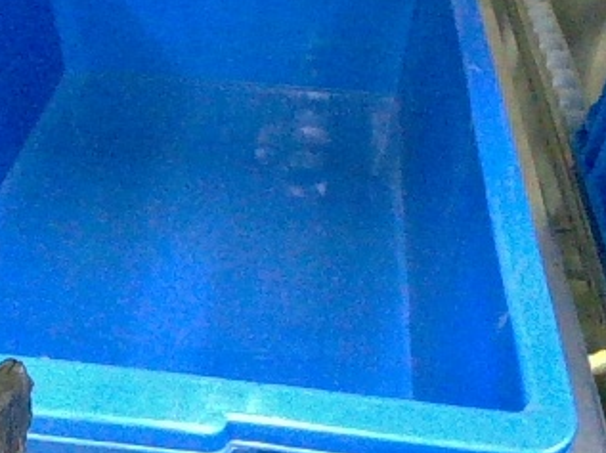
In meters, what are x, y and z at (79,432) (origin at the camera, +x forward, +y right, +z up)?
(0.241, -0.072, -0.066)

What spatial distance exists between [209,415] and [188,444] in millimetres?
11

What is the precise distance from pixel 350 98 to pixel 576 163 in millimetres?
223

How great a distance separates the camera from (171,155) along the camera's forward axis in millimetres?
644

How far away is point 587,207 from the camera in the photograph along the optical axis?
1.895ft

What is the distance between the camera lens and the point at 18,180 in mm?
603

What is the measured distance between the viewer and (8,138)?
604mm

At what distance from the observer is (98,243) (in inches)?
21.88

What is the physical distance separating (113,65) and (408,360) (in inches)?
16.26

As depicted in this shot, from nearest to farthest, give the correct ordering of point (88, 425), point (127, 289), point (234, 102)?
point (88, 425)
point (127, 289)
point (234, 102)

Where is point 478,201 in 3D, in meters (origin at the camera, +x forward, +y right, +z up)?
(0.372, 0.084, 0.012)

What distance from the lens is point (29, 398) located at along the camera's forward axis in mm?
100

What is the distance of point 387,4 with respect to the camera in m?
0.685

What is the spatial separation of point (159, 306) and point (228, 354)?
0.062 metres

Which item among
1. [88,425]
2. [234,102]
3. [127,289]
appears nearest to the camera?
[88,425]

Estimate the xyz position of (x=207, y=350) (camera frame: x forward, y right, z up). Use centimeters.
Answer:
(48.7, -6.2, -8.0)

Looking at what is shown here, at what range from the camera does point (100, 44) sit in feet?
2.321

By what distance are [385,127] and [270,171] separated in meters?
0.128

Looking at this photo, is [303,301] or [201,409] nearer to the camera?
[201,409]

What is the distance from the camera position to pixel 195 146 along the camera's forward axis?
65.9 centimetres

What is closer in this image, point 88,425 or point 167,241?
point 88,425

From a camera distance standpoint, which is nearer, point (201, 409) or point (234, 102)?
point (201, 409)

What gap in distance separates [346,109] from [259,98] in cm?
8.4
